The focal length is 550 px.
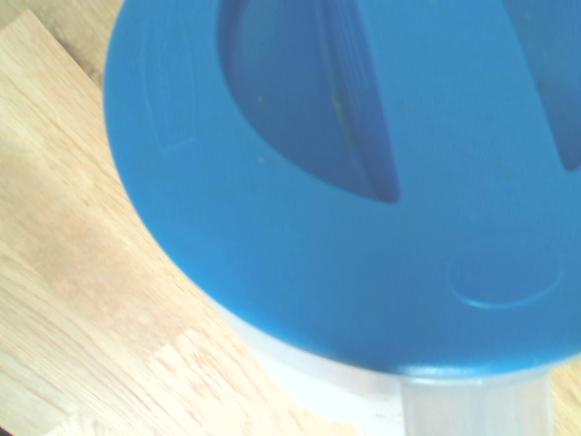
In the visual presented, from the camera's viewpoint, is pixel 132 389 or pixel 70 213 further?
pixel 132 389

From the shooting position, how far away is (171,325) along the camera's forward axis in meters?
0.374

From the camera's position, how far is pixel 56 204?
0.328 metres

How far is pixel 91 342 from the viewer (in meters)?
0.368

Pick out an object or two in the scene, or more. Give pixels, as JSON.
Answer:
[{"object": "blue lid", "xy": [364, 182]}]

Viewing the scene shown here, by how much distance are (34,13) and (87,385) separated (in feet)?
0.789

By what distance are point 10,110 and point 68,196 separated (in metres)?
0.057

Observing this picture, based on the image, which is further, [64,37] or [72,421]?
[72,421]

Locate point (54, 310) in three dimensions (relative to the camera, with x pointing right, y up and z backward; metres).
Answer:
(-0.151, -0.062, -0.354)

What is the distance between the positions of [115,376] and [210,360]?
2.54 inches

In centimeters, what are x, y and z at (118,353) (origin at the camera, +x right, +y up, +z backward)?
(-11.7, -9.5, -37.5)

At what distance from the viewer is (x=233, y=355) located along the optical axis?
39.3cm

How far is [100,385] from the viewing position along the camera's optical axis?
38.2 centimetres

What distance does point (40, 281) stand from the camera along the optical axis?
34.5cm

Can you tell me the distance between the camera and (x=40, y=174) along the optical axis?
12.58 inches

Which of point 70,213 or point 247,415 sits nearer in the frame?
point 70,213

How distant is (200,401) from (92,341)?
0.091 m

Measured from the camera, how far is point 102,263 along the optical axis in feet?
1.140
